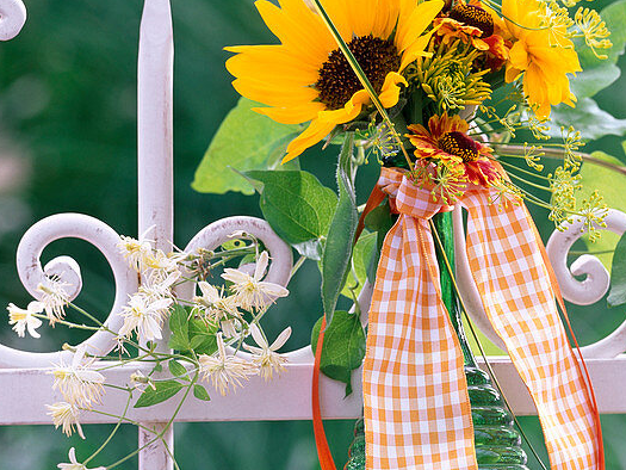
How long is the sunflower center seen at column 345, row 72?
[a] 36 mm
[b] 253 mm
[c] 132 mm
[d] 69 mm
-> [a] 36 mm
